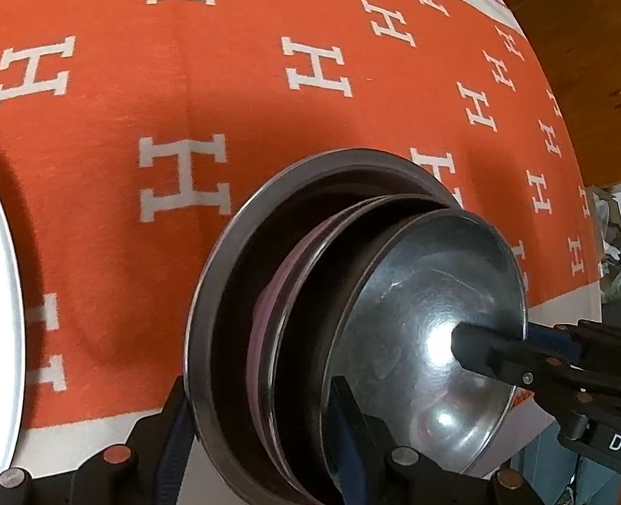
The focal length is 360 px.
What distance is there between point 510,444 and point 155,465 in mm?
313

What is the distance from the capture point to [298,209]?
0.126 m

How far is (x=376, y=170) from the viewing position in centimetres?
14.3

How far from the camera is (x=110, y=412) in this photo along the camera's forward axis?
0.431 ft

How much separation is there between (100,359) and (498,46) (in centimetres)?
52.5

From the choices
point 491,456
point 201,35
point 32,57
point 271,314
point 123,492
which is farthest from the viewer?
point 491,456

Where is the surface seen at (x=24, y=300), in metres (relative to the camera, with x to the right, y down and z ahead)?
(-0.124, 0.018, 0.122)

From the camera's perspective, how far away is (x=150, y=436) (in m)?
0.076

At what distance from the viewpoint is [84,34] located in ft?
0.500

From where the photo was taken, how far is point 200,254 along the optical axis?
0.538ft

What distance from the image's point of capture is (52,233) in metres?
0.133

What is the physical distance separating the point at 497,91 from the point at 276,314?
14.69 inches

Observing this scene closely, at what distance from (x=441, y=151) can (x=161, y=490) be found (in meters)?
0.268

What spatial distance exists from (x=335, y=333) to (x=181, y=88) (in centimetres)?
15.4

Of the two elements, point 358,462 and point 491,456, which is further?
point 491,456

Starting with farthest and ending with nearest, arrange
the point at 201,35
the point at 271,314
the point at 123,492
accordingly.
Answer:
the point at 201,35 > the point at 271,314 > the point at 123,492

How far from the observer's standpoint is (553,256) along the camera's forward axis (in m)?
0.325

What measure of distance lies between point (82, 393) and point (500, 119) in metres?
0.404

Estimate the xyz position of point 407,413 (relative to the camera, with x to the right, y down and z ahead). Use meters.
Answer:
(0.043, 0.067, 0.141)

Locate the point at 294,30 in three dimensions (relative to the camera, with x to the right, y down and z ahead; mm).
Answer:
(-5, -153, 218)

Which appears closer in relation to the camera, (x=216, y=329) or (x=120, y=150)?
(x=216, y=329)

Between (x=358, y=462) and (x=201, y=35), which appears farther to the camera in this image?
(x=201, y=35)

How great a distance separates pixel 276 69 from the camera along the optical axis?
203 millimetres
